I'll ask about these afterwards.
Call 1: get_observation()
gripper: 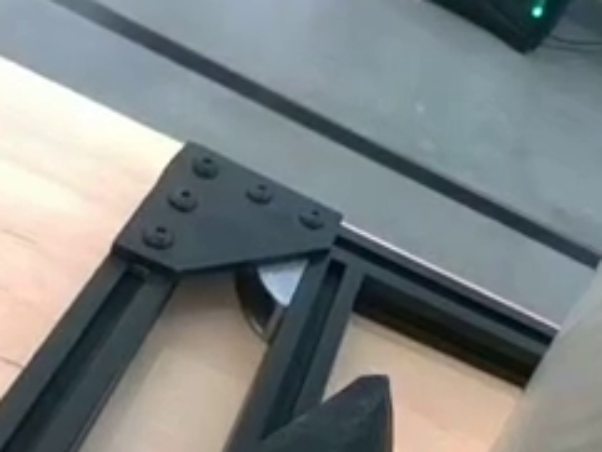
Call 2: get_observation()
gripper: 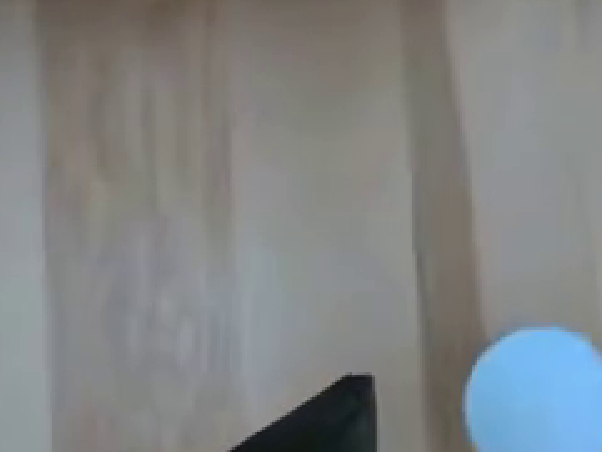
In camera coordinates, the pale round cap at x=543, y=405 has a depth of 0.13 metres.
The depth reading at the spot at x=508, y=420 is 0.13 metres.
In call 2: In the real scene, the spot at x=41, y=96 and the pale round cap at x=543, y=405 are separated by 0.15 metres, point to point.
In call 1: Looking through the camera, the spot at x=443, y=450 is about 0.27 metres away.
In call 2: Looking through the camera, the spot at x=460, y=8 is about 0.20 metres away.
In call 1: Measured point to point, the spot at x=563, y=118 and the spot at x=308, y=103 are 0.93 metres apart.
